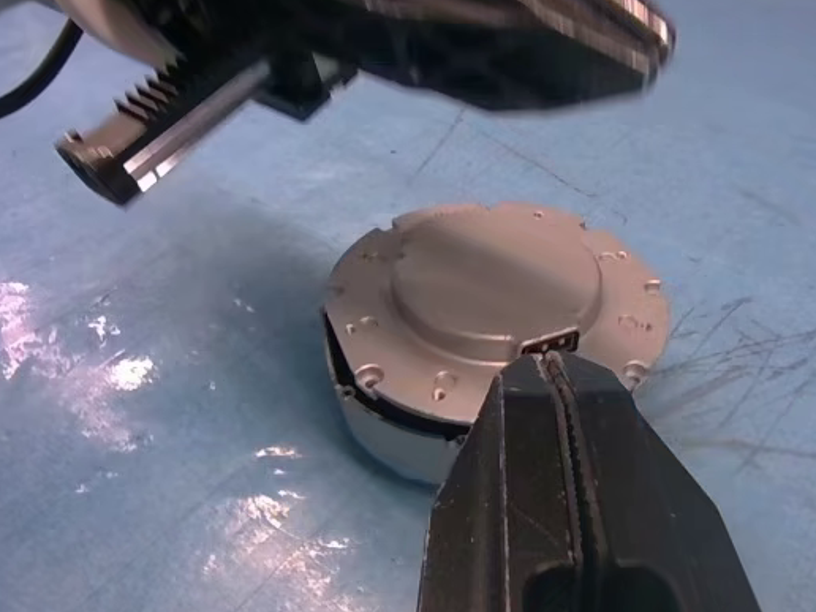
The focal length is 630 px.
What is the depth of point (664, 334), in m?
0.168
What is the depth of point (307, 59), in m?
0.123
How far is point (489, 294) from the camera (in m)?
0.168
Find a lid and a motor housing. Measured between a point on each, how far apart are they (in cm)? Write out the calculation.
Lid: pixel (487, 296), depth ≈ 16.7 cm
Motor housing: pixel (388, 435), depth ≈ 16.1 cm
Offset in the image plane ≈ 4.4 cm
Depth offset = 16.7 − 16.1 = 0.6 cm
Total distance = √(offset in the image plane² + depth offset²) = √(4.4² + 0.6²) = 4.4 cm
